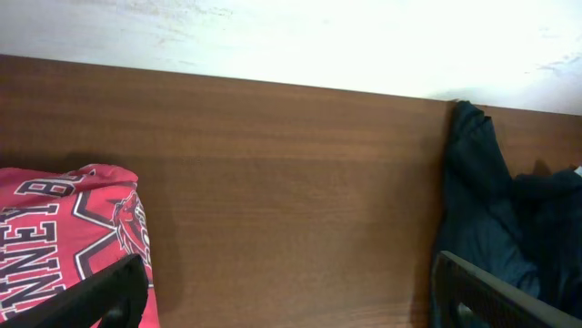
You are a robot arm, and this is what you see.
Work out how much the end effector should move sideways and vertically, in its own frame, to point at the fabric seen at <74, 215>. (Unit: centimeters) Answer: left 22.6 centimeters; down 10.9 centimeters
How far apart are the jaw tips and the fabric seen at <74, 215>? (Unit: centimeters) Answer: about 30.8 centimeters
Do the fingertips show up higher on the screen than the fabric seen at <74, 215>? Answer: no
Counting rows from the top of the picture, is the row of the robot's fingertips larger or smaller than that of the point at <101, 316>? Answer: smaller
